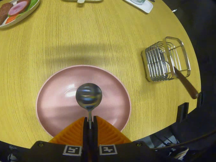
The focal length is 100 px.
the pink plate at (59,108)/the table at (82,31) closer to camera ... pink plate
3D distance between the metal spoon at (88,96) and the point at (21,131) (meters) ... 0.237
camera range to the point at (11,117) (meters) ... 0.166
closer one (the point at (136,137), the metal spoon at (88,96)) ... metal spoon at (88,96)
